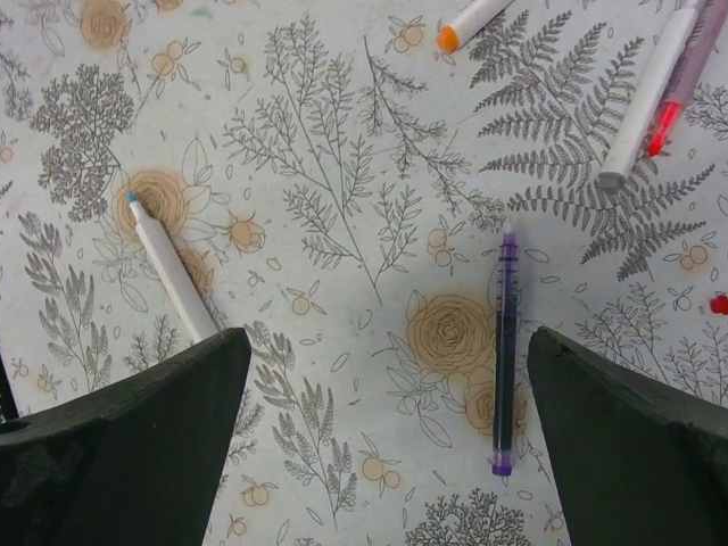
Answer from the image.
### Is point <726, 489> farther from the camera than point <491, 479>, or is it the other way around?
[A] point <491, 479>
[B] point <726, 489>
A

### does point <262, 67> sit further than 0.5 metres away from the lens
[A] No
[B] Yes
A

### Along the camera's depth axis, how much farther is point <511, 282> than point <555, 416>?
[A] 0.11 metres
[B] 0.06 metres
A

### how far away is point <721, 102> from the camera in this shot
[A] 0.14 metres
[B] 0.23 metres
B

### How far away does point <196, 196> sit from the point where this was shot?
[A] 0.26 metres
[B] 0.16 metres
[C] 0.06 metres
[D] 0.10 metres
A

